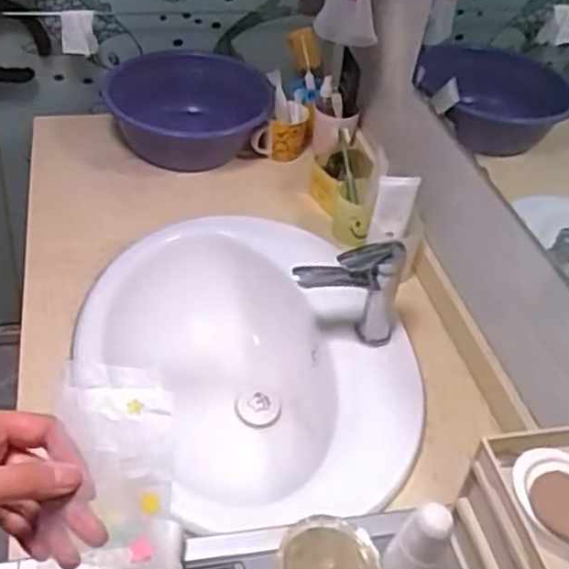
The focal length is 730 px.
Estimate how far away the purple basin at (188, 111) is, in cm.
140.9
